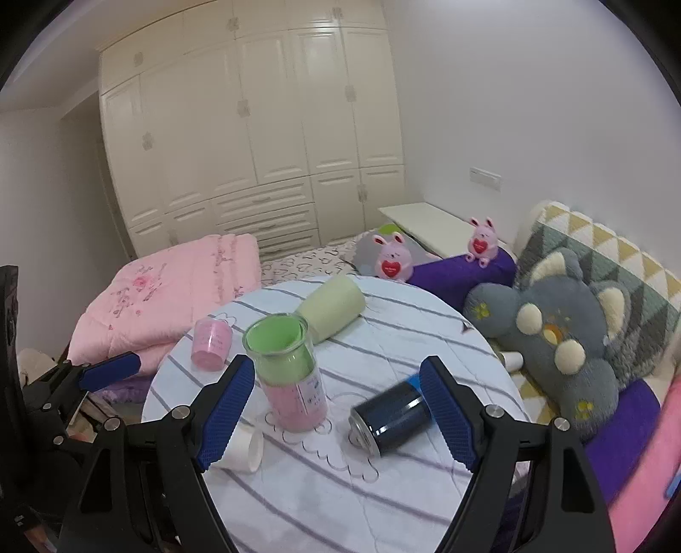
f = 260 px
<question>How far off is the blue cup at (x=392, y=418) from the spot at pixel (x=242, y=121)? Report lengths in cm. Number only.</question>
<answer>198.4</answer>
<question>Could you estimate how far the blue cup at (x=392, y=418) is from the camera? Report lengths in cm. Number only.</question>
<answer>22.6</answer>
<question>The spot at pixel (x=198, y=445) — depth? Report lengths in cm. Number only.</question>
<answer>6.5</answer>
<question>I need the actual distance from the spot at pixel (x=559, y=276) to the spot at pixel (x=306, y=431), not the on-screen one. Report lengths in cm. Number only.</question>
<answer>76.9</answer>
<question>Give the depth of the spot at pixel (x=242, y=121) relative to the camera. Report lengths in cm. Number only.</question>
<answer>150.1</answer>
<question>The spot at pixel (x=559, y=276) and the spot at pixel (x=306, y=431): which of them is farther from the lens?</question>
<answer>spot at pixel (x=559, y=276)</answer>
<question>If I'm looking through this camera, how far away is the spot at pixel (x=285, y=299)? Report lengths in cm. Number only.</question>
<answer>52.0</answer>
